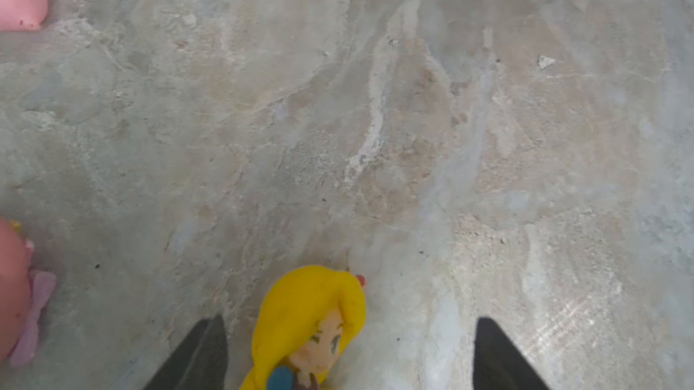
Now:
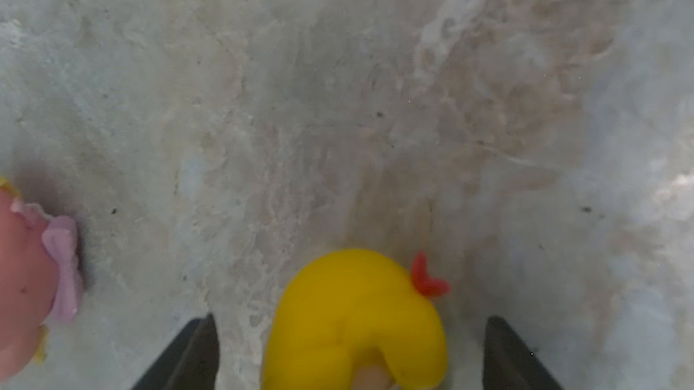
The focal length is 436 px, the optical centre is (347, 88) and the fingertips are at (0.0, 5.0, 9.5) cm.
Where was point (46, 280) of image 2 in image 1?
[23, 319]
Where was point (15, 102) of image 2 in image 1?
[19, 172]
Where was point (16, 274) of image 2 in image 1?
[18, 300]
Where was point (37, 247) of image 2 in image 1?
[29, 285]
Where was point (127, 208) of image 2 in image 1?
[112, 263]
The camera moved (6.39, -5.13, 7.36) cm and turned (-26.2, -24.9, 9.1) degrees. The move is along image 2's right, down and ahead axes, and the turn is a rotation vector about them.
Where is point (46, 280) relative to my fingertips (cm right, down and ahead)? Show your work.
Match in image 1: (23, 319)
Lens distortion: small
Without the rotation = (23, 319) rotated by (26.2, 24.9, -9.1) degrees = (293, 104)
Parallax in x = 293 - 46 = 247 px
Pixels from centre = 293 - 347 = -54 px
Depth = (focal length × move right - pixels from centre × move ahead) / parallax = (436 × 6.39 - (-54) × 7.36) / 247 = (2786.04 - (-397.44)) / 247 = 3183.48 / 247 = 12.9 cm
Right of the camera ≈ -8.9 cm
Down from the camera ≈ 5.3 cm
From the fingertips = (right, down, depth) - fingertips = (-8.9, 5.3, 12.9) - (0.0, 5.0, 9.5) = (-8.9, 0.3, 3.4) cm
Between the fingers? no
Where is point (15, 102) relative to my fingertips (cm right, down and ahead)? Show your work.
Match in image 1: (19, 172)
Lens distortion: small
Without the rotation = (19, 172) rotated by (26.2, 24.9, -9.1) degrees = (254, -1)
Parallax in x = 254 - 15 = 239 px
Pixels from centre = 254 - 347 = -93 px
Depth = (focal length × move right - pixels from centre × move ahead) / parallax = (436 × 6.39 - (-93) × 7.36) / 239 = (2786.04 - (-684.48)) / 239 = 3470.52 / 239 = 14.5 cm
Right of the camera = (x - centre x) × depth / focal length = (15 - 347) × 14.5 / 436 = -11.0 cm
Down from the camera = (y - centre y) × depth / focal length = (102 - 88) × 14.5 / 436 = 0.5 cm
From the fingertips = (right, down, depth) - fingertips = (-11.0, 0.5, 14.5) - (0.0, 5.0, 9.5) = (-11.0, -4.5, 5.0) cm
Between the fingers? no
